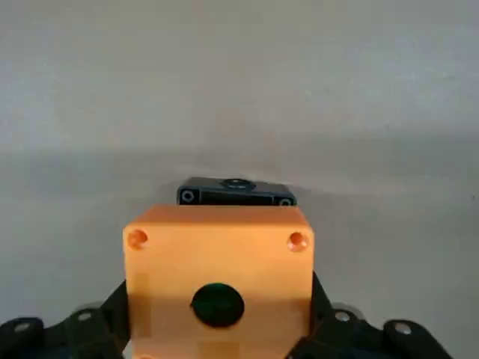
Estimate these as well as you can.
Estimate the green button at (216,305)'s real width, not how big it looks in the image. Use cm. around 2.0 centimetres
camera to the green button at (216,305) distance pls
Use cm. around 11.7 centimetres
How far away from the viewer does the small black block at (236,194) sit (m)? around 0.167 metres
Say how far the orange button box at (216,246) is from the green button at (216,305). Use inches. around 1.0 inches
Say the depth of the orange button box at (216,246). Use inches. around 4.5 inches
